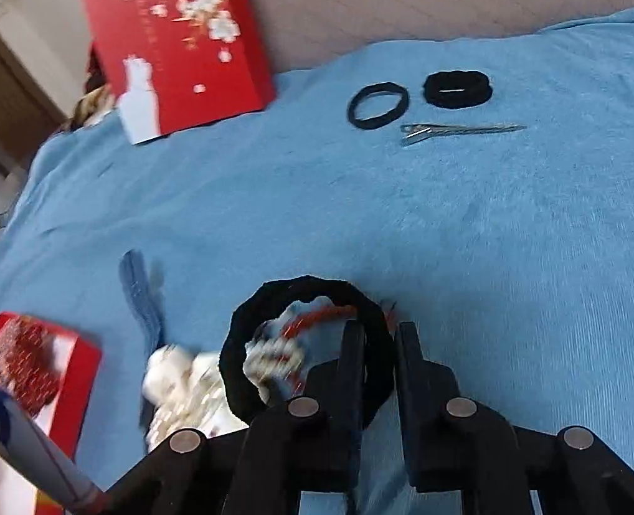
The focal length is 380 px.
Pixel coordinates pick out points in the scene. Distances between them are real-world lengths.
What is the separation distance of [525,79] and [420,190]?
13.3cm

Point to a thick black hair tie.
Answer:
(246, 334)

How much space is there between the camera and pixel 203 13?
0.316 meters

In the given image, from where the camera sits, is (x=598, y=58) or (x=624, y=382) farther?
(x=598, y=58)

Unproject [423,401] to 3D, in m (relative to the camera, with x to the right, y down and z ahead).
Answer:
(0.022, 0.031, 0.076)

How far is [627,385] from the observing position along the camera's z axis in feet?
0.381

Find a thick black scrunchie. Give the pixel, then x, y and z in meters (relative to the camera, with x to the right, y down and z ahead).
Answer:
(456, 88), at (0.098, -0.122, 0.243)

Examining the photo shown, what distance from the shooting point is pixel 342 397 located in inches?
3.25

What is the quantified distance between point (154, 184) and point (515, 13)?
417 millimetres

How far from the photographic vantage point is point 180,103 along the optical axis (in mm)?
398

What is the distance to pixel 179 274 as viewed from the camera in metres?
0.280

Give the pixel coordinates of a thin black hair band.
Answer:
[378,105]

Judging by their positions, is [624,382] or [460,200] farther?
[460,200]

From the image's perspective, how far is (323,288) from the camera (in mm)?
146

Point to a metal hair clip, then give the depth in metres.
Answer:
(458, 132), 0.231 metres

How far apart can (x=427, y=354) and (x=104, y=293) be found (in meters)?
0.293

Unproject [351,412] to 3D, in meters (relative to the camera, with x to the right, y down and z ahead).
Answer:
(0.007, 0.033, 0.077)

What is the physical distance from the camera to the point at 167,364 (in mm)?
202

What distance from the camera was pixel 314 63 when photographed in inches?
16.35

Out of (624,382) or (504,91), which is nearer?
(624,382)

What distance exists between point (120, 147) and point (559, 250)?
551 mm
